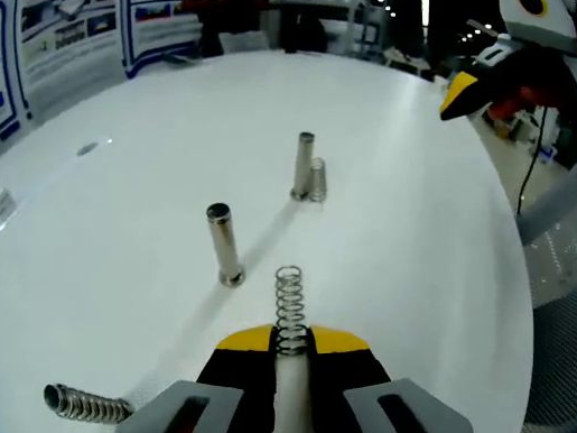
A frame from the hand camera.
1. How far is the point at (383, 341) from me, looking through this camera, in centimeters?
roughly 11.9 centimeters
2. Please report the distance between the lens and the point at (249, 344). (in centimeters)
roughly 8.3 centimeters
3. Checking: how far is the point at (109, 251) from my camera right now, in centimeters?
roughly 14.6 centimeters
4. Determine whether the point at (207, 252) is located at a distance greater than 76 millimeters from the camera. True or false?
true
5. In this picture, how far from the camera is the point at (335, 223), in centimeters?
roughly 18.6 centimeters
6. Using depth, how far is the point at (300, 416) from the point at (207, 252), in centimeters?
roughly 12.0 centimeters
